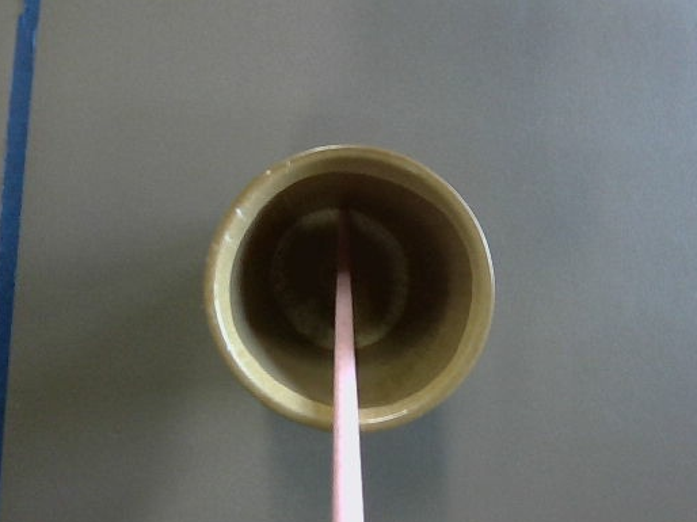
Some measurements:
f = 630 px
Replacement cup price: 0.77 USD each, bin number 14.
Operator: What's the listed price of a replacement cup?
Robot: 0.77 USD each
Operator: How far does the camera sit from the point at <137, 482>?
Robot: 305 mm.
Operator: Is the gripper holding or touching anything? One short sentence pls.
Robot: No gripper fingers are visible, so I can't tell if it's holding the pink stick that comes in from the bottom edge.
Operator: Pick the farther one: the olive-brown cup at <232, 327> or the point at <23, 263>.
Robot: The point at <23, 263>.
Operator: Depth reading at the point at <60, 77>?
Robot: 304 mm.
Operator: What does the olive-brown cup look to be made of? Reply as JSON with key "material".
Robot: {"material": "glazed ceramic, by the look of it"}
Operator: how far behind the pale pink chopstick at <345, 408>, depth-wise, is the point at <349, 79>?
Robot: 134 mm.
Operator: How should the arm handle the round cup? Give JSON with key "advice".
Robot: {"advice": "Grip gently by the wall or rim, keep it upright, and don't knock it, as it looks breakable."}
